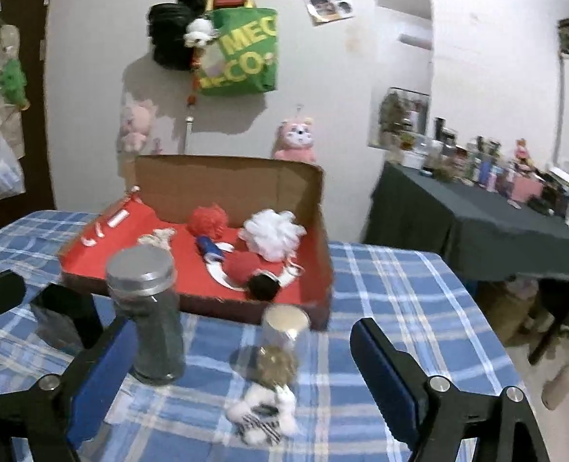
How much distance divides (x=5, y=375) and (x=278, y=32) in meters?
1.435

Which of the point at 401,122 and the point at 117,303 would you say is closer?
the point at 117,303

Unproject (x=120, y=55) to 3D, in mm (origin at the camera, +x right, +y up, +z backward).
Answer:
(-782, 896, -1139)

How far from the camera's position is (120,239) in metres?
0.447

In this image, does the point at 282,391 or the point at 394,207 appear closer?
the point at 282,391

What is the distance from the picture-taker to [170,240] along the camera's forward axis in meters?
0.501

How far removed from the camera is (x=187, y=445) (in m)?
0.190

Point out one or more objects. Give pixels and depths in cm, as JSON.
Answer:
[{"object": "little capped jar", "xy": [284, 324], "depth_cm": 24.1}, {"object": "small plush toy", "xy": [264, 410], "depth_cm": 22.8}]

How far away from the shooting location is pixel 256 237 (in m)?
0.470

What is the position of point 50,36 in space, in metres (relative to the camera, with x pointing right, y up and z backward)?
(-1.275, 1.160, -1.031)

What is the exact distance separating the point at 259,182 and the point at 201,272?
0.660 feet

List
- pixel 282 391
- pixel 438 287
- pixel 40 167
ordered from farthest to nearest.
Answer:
pixel 40 167, pixel 438 287, pixel 282 391

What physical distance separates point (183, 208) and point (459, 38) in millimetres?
1529

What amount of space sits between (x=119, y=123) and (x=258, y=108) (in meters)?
0.716

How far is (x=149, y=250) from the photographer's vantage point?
233 mm

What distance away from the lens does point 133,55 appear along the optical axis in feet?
3.756

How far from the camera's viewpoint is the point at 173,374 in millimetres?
246

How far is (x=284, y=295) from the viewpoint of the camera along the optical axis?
39.8 cm
